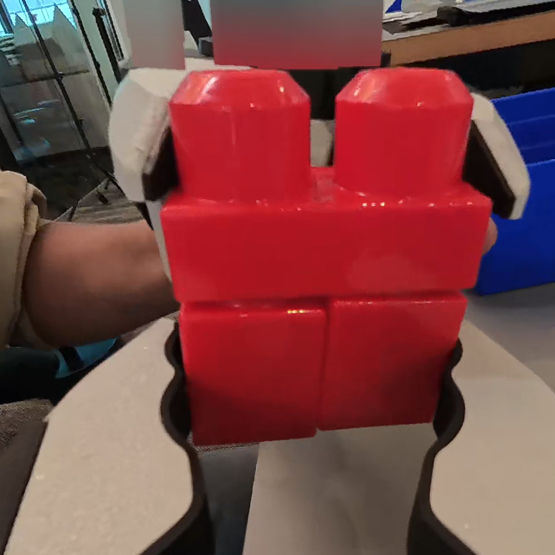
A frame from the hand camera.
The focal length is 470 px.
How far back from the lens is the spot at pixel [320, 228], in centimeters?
9.4 cm

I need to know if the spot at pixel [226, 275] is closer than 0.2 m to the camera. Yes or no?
Yes

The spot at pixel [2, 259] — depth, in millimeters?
372 mm

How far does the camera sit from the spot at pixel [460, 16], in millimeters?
703 mm

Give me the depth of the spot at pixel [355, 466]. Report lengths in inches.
9.5 in

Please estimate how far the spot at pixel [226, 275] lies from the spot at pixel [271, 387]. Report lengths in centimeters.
3.0 cm

